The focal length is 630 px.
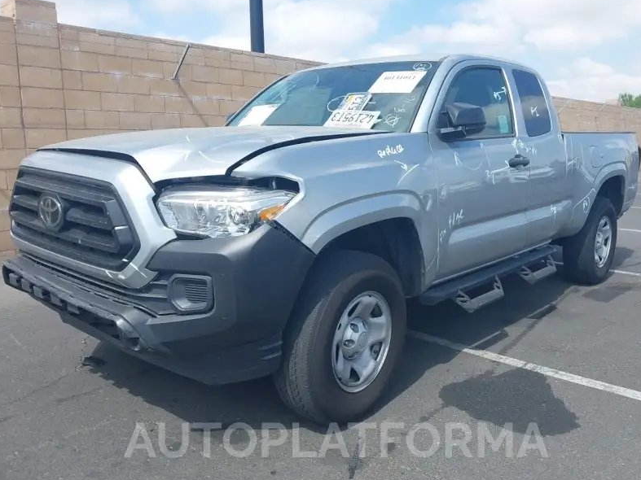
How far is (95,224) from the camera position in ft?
9.98

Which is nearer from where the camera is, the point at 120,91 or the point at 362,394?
the point at 362,394

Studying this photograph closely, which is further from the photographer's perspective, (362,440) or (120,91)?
(120,91)

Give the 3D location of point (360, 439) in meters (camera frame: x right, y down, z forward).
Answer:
(0.21, 1.04, 3.31)

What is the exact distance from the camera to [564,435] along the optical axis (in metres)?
3.33

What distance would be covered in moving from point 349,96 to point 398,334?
172cm

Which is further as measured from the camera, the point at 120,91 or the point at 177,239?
the point at 120,91

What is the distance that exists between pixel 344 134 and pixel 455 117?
0.78 meters

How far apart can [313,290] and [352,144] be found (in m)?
0.83

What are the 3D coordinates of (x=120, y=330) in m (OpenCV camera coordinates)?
(-0.89, 0.40, 2.85)

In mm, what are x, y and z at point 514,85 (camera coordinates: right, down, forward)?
(1575, -1254, 5101)

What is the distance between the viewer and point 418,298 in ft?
13.4

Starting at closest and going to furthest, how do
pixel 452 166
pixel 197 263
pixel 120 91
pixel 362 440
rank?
pixel 197 263, pixel 362 440, pixel 452 166, pixel 120 91

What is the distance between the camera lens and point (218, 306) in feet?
9.07

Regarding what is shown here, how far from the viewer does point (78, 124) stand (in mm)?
8638

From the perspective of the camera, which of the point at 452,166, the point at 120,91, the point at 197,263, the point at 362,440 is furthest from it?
the point at 120,91

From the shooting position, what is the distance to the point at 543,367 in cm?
426

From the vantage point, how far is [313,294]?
3134 millimetres

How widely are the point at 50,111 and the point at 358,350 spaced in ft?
21.6

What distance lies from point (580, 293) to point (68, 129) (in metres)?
6.69

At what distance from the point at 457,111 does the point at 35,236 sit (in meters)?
2.57

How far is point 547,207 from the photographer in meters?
5.24

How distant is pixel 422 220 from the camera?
3.75 metres
